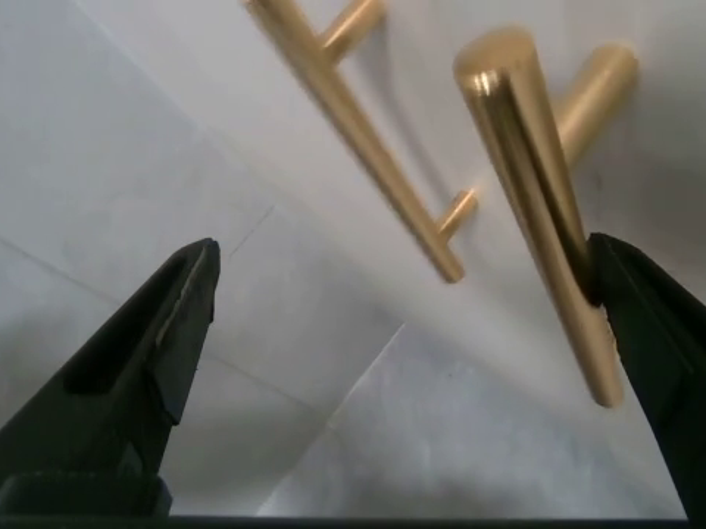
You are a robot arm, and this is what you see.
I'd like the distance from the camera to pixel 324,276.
27 inches.

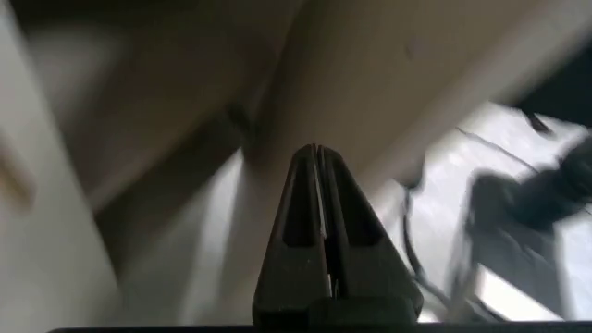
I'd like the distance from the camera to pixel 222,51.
19 inches.

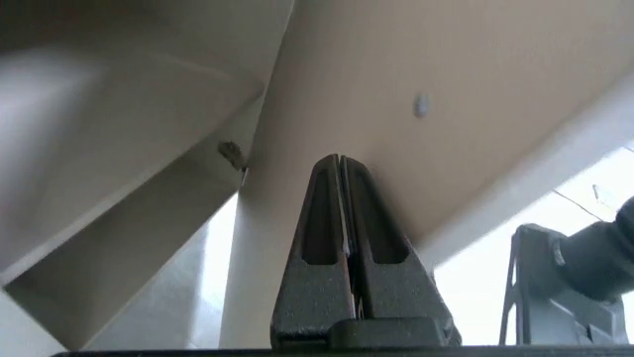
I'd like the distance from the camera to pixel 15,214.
11 inches.

